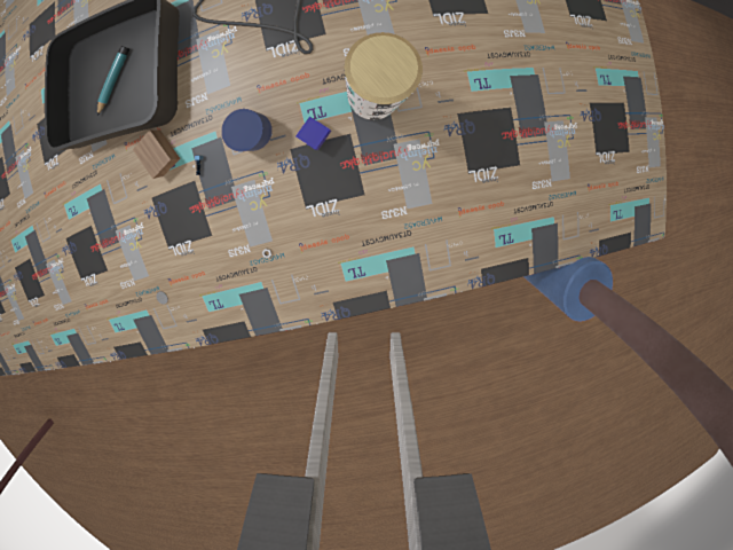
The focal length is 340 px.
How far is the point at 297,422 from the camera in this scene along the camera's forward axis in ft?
5.198

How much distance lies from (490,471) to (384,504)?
0.739 metres

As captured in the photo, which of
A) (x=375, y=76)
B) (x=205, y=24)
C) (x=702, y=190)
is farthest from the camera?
(x=702, y=190)

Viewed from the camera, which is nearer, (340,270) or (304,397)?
(340,270)

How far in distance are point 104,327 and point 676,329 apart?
8.719 ft

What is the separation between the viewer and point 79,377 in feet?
4.877

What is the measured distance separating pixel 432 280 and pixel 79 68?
21.47 inches

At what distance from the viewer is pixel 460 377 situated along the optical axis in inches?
59.54

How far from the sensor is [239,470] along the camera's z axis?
68.70 inches

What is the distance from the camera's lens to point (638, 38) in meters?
0.277

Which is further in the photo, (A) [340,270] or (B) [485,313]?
(B) [485,313]

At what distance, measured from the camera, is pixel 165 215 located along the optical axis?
354 millimetres

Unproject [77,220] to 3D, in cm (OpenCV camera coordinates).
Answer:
(-40.3, -7.6, 34.6)

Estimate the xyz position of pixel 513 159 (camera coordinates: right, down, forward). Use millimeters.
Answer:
(168, -131, 346)

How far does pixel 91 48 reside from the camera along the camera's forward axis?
26.1 cm

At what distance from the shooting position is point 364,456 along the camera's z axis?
1.699 meters

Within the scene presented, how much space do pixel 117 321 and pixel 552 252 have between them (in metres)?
0.615
